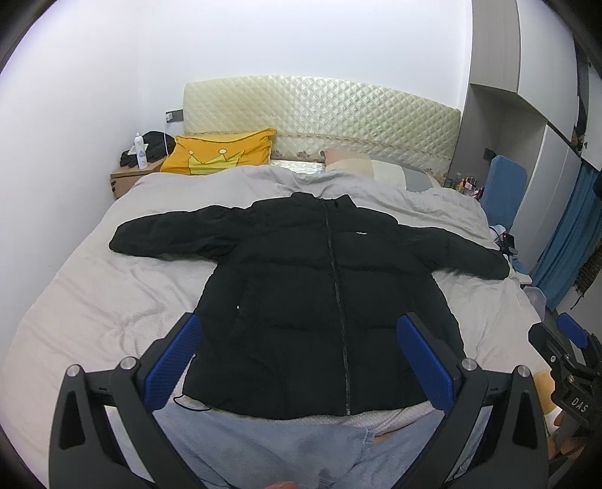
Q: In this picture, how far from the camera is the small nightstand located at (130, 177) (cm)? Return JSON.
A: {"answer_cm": 106.8}
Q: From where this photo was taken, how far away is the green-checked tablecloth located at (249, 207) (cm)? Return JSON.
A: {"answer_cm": null}
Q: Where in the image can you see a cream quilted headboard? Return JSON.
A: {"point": [320, 113]}
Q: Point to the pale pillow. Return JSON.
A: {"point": [361, 166]}
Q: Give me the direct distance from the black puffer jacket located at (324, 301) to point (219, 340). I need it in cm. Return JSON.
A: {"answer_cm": 21.7}
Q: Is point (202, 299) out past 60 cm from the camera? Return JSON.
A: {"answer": false}
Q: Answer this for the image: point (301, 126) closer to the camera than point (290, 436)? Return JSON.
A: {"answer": false}
